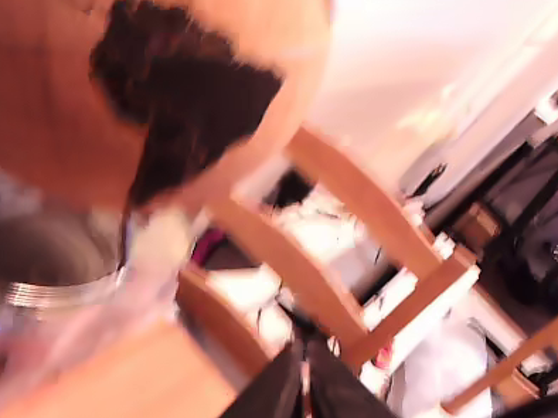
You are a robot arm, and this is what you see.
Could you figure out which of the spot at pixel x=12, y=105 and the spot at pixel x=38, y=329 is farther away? The spot at pixel x=38, y=329
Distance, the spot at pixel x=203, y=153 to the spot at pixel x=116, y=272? Around 175 mm
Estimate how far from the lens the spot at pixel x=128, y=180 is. Around 352 mm
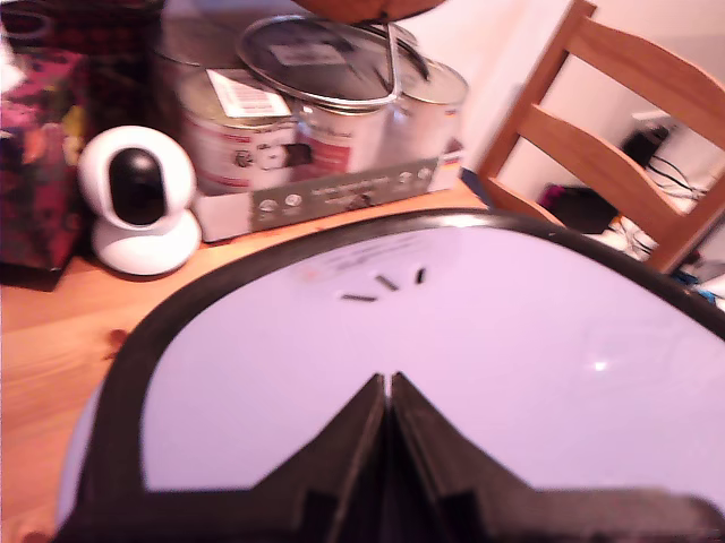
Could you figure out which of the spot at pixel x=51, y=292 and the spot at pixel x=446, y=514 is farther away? The spot at pixel x=51, y=292
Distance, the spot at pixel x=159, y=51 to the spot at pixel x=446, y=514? Around 484 mm
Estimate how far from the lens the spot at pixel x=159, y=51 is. Around 452 mm
